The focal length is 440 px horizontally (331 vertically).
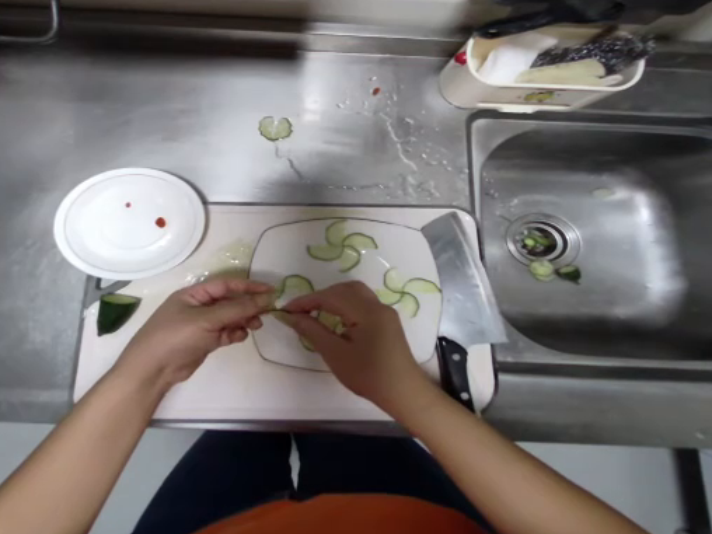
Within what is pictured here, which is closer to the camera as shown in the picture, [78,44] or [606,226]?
[78,44]

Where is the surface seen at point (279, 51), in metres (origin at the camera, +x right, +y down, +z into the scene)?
(-0.084, -0.327, 0.451)

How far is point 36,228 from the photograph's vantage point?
1.395 feet

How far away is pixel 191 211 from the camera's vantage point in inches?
16.69

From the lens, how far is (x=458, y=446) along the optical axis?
1.166 ft

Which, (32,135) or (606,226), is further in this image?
(606,226)

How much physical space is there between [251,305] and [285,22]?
398 mm

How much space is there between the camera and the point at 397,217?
48.1 centimetres

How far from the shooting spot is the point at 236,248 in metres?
0.451

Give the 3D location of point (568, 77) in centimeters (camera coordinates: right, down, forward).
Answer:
(21.5, -25.1, 44.1)

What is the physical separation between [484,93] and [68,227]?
0.475 meters

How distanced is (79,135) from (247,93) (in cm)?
20.3

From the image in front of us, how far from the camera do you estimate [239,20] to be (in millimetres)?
414

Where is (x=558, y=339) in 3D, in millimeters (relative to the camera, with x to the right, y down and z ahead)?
(271, 120, 732)

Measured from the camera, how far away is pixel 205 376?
444 millimetres

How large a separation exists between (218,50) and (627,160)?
0.614 meters

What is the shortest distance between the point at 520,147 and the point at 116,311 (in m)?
0.618

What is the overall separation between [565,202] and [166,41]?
2.148ft

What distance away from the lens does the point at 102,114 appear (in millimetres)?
431

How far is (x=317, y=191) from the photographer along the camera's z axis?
1.552 ft

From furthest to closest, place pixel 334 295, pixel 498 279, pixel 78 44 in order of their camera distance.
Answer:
pixel 498 279 → pixel 78 44 → pixel 334 295

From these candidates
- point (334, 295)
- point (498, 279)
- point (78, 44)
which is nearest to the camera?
point (334, 295)
